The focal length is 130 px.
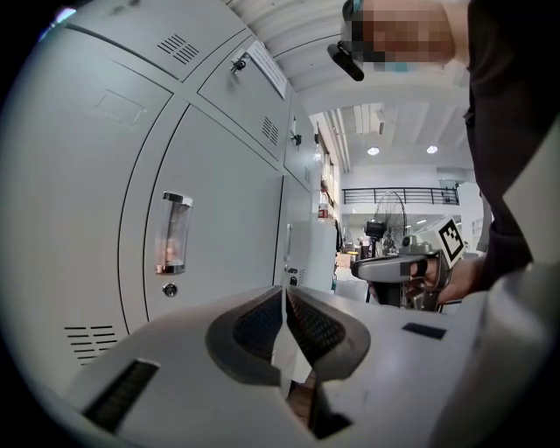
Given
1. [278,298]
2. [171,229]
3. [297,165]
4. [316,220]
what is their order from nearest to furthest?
1. [278,298]
2. [171,229]
3. [297,165]
4. [316,220]

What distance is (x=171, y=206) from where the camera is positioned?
14.3 centimetres

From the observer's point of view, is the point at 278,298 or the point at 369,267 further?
the point at 369,267

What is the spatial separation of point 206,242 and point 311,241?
1.690 feet

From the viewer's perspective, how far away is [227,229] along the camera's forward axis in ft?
0.749

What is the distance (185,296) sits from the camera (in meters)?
0.156

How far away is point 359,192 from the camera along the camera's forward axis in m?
4.628

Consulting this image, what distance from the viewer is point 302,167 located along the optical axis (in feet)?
1.687

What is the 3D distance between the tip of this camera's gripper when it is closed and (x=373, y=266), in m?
0.127

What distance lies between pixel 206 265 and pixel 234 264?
6.0 centimetres

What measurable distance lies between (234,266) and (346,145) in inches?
193.57

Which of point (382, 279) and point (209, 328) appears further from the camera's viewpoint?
point (382, 279)

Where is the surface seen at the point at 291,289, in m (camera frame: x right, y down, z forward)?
(0.008, 0.052, 0.098)

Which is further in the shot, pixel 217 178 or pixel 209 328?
pixel 217 178

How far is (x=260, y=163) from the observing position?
0.967 feet

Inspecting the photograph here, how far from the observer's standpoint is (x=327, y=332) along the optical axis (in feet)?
0.198

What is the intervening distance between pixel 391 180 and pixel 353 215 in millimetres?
1982

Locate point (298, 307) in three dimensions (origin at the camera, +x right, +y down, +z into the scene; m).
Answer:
(0.012, 0.060, 0.086)

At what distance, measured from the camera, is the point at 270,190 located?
337mm

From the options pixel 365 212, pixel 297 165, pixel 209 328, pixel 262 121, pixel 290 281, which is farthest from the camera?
pixel 365 212

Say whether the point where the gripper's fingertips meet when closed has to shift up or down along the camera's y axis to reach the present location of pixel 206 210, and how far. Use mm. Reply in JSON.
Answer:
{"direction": "up", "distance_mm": 75}

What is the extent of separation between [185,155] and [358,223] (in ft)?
17.974

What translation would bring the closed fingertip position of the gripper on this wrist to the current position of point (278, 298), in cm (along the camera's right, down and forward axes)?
(-1.1, 0.6, -1.3)

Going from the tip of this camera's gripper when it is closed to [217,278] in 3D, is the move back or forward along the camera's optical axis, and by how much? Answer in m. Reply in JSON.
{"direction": "forward", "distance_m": 0.097}

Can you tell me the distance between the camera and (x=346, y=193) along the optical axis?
15.886 ft

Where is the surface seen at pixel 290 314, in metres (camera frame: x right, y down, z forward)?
(0.006, 0.074, 0.095)

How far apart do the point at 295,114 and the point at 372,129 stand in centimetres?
451.1
